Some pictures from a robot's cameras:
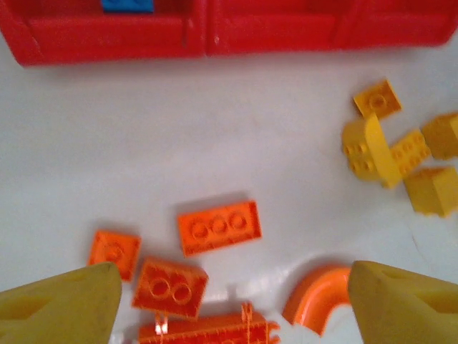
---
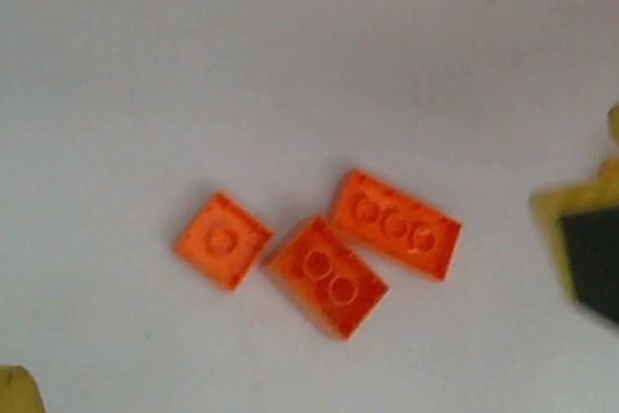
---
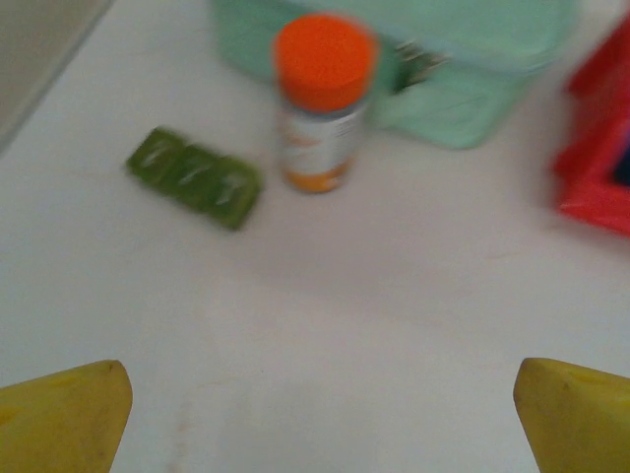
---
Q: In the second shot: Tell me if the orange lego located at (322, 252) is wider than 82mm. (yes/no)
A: No.
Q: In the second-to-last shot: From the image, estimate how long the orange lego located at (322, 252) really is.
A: 50mm end to end.
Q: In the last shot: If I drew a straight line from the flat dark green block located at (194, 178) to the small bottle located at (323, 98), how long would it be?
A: 113mm
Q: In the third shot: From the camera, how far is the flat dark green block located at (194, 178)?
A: 261mm from the camera.
